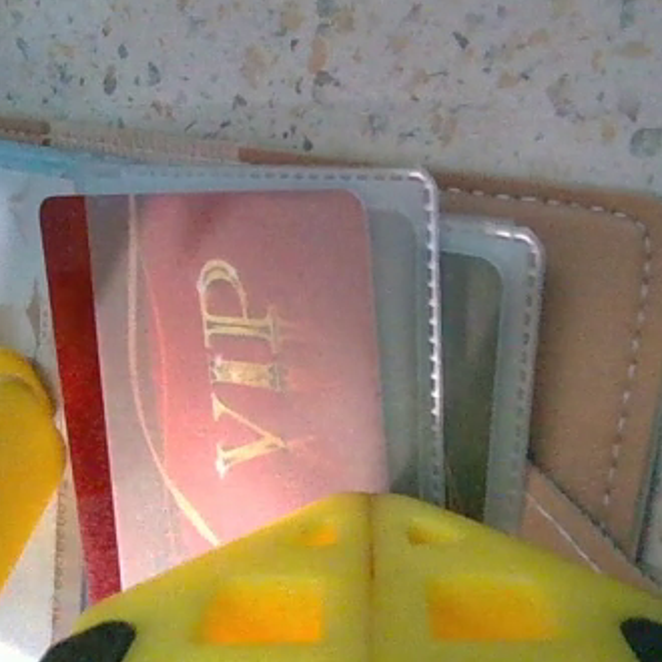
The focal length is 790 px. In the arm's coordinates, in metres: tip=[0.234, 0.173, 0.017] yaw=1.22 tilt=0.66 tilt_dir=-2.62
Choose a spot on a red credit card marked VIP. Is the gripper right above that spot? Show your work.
Red credit card marked VIP: pixel (251, 358)
Spot straight below the gripper: (419, 505)
Gap right in the picture ≈ -0.016 m
Gap up in the picture ≈ 0.021 m
Picture right, in the arm's axes = (cos(yaw), sin(yaw)) = (cos(1.22), sin(1.22)) = (0.344, 0.939)
Picture up, in the arm's axes = (-sin(yaw), cos(yaw)) = (-0.939, 0.344)
Move = gap right · picture right + gap up · picture up = -0.016 · (0.344, 0.939) + 0.021 · (-0.939, 0.344) = (-0.025, -0.008) m
Target = tip + move = (0.234, 0.173) + (-0.025, -0.008) = (0.209, 0.165) m
Length of the move = √((-0.025)² + (-0.008)²) = 0.026 m
Lined up (within 0.02 m)? 0.026 ≥ 0.02, so no
